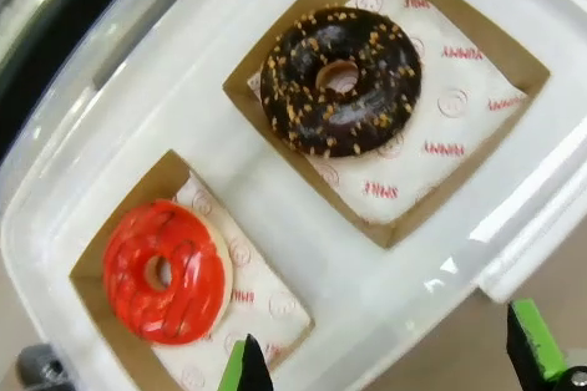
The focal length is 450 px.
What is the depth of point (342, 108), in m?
0.23
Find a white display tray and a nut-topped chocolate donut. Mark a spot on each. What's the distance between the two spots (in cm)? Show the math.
White display tray: at (374, 299), depth ≈ 25.5 cm
Nut-topped chocolate donut: at (322, 121), depth ≈ 23.5 cm
Offset in the image plane ≈ 10.4 cm
Depth offset = 25.5 - 23.5 = 2.0 cm
Straight-line distance = √(offset in the image plane² + depth offset²) = √(10.4² + 2.0²) = 10.6 cm
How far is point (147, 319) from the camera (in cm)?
25.2
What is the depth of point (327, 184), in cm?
25.0
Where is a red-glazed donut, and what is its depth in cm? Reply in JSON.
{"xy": [175, 314], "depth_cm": 24.8}
